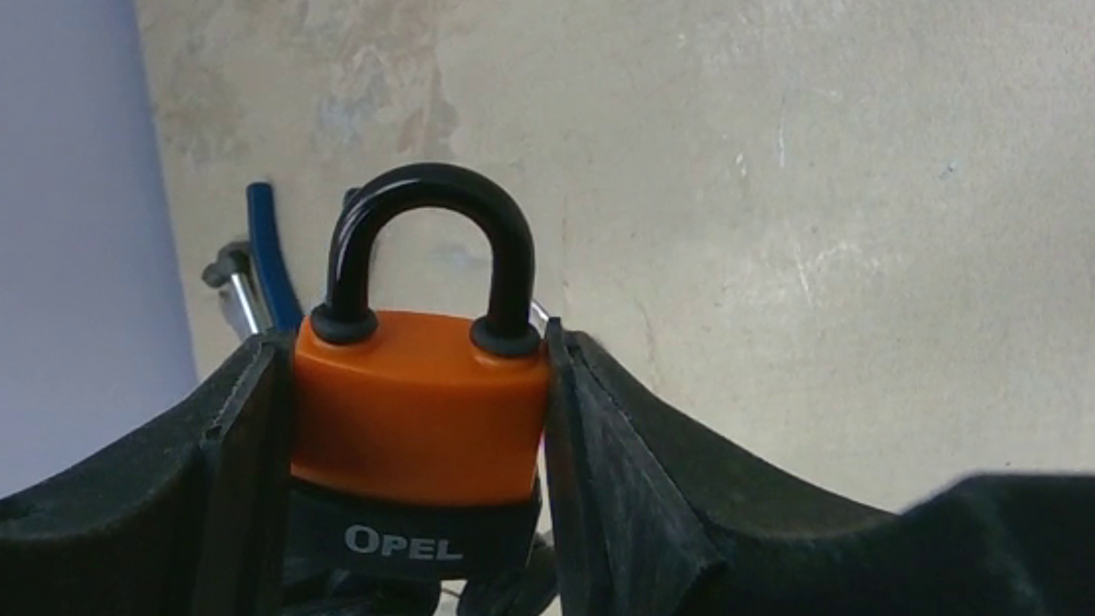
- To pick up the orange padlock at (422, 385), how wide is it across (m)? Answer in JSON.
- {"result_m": 0.039}
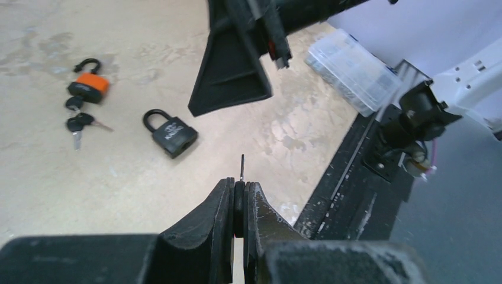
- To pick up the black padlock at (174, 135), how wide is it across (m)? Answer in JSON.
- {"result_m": 0.051}
